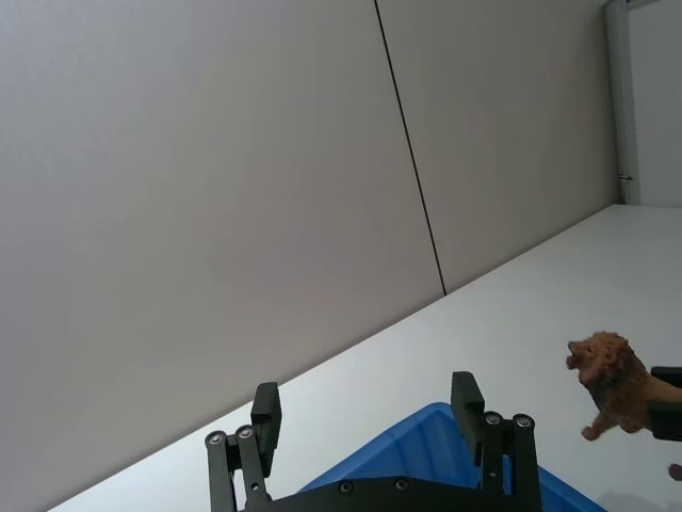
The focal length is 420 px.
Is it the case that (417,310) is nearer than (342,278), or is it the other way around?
(342,278)

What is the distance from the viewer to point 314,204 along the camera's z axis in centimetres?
54.4

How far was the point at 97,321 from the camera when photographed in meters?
0.447

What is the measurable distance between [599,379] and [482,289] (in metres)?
0.417

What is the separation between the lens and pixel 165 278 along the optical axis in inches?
18.66

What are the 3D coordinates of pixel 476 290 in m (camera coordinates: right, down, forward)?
(0.206, 0.063, 0.644)

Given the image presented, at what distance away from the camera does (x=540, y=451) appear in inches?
13.96

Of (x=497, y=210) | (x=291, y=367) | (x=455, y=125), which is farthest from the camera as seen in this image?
(x=497, y=210)

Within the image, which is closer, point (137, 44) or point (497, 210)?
point (137, 44)

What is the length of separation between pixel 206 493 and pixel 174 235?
270 mm

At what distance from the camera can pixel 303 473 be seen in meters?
0.405

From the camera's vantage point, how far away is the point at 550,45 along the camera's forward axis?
675 millimetres

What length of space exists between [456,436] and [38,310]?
1.367 feet

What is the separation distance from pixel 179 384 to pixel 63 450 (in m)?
0.131

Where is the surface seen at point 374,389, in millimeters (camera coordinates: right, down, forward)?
(37, 165, 493)

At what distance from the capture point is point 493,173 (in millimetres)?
671

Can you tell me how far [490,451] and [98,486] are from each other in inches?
19.36

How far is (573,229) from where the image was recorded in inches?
29.82

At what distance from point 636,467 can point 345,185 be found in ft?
1.356

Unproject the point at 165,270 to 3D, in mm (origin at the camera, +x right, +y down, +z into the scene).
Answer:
(-200, 23, 472)

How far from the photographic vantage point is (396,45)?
0.560 m

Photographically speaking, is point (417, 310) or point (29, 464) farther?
point (417, 310)

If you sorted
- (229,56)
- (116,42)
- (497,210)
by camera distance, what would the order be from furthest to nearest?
(497,210), (229,56), (116,42)
